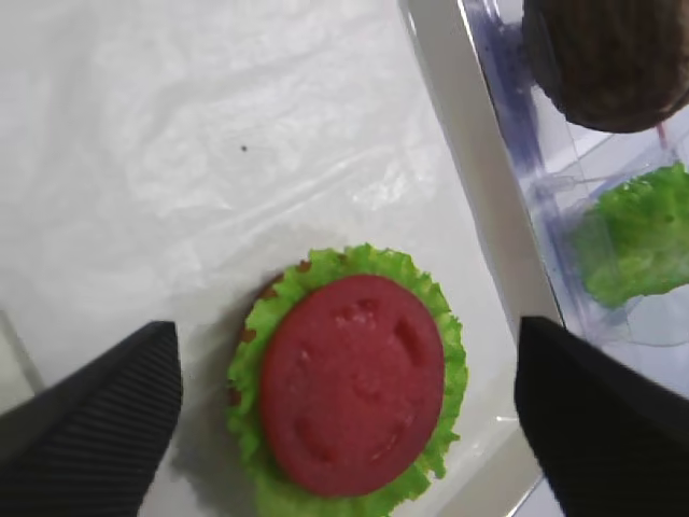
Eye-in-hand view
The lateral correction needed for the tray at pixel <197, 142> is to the left.
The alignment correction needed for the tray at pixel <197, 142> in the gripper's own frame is 5.5 centimeters to the left and 3.0 centimeters up.
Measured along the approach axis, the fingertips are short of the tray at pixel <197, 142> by 9.3 centimeters.
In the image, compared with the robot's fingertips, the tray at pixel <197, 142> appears higher.
